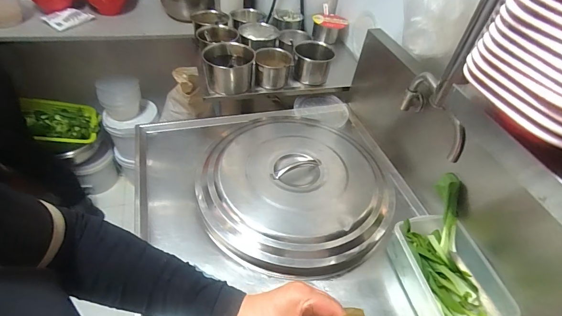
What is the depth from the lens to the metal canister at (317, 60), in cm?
107.7
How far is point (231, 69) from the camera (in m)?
0.94
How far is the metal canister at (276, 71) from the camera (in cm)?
103.2
